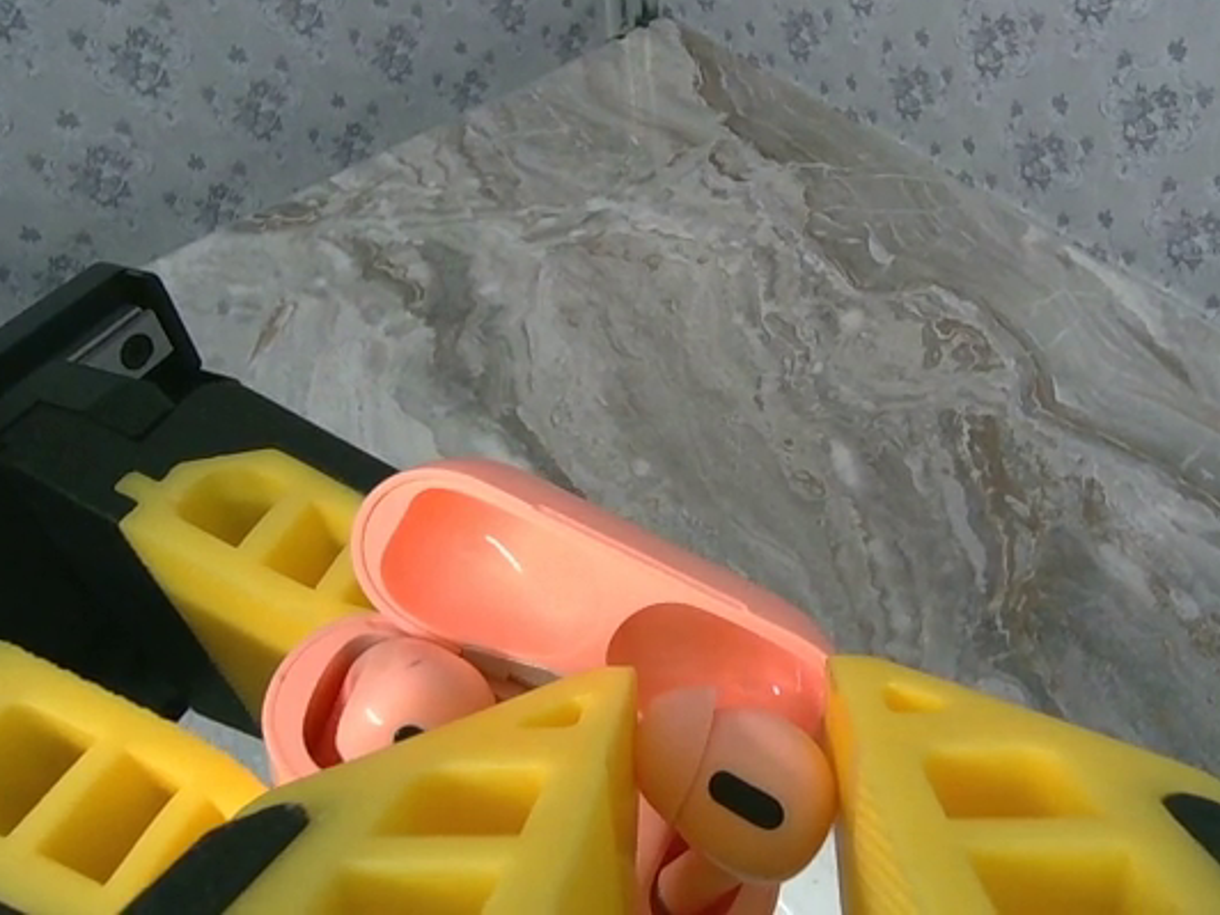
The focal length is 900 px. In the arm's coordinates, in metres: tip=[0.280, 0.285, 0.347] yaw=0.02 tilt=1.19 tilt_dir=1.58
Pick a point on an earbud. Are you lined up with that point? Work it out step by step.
Earbud: at (407, 686)
Where the gripper would land, going straight down: (733, 704)
Gap right in the image ≈ -0.033 m
Gap up in the image ≈ 0.001 m
Image right, in the arm's axes = (cos(yaw), sin(yaw)) = (cos(0.02), sin(0.02)) = (1.000, 0.020)
Image up, in the arm's axes = (-sin(yaw), cos(yaw)) = (-0.020, 1.000)
Move = gap right · image right + gap up · image up = -0.033 · (1.000, 0.020) + 0.001 · (-0.020, 1.000) = (-0.033, 0.000) m
Goal = tip + move = (0.280, 0.285) + (-0.033, 0.000) = (0.247, 0.285) m
Length of the move = √((-0.033)² + 0.000²) = 0.033 m
Lined up (within 0.02 m)? 0.033 ≥ 0.02, so no
